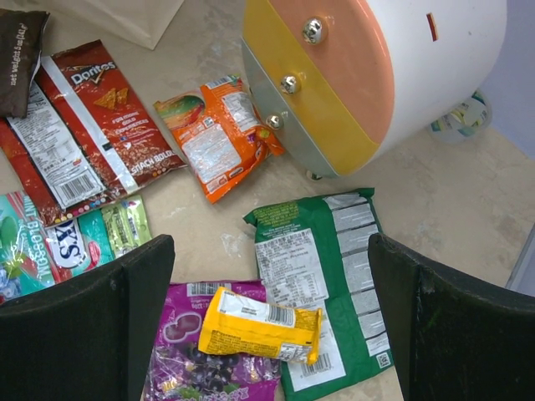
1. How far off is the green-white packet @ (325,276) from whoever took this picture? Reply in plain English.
About 41.4 cm.
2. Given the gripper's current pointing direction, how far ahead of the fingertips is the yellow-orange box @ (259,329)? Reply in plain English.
Approx. 2.8 cm.
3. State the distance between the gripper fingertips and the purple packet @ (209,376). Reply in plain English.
About 24.1 cm straight-line.
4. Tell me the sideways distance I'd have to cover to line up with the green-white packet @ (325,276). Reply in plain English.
For the green-white packet @ (325,276): 6.7 cm to the right.
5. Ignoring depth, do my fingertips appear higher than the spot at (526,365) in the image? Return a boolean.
True.
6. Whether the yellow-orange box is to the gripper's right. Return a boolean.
false
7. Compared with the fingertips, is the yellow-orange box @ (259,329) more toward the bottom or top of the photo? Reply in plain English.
The yellow-orange box @ (259,329) is closer to the bottom edge than the fingertips.
